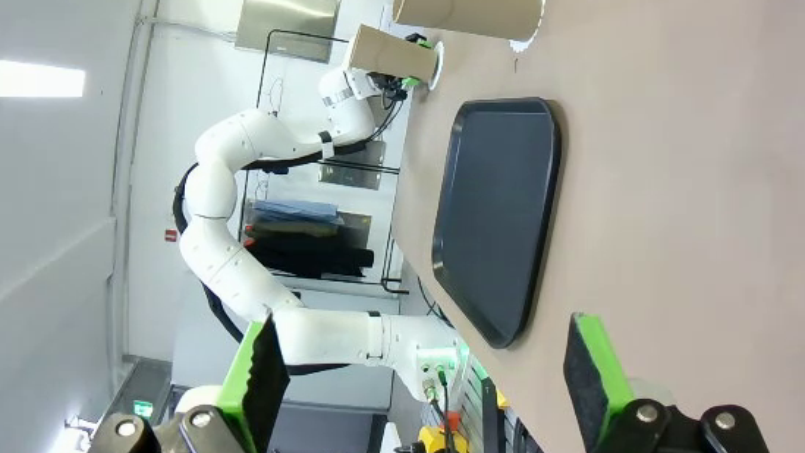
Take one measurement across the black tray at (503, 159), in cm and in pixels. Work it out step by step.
Actual size ≈ 26.1 cm
Edge pixels: (475, 324), (514, 100)
Size in pixels = √((514 - 475)² + (324 - 100)²) = 227 px
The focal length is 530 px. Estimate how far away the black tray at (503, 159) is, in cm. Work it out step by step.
Depth = focal length × actual size / size in pixels = 530 × 26.1 / 227 = 60.9 cm
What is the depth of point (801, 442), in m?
0.190
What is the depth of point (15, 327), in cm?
233.5
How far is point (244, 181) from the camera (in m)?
4.230
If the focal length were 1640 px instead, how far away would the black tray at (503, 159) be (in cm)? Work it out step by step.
Depth = focal length × actual size / size in pixels = 1640 × 26.1 / 227 = 188.6 cm
